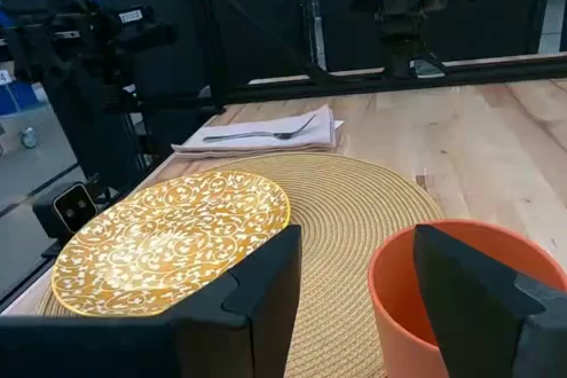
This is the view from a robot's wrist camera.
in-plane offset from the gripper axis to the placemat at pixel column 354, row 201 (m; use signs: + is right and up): (0.023, -0.109)
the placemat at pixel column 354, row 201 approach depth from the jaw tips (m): 0.265
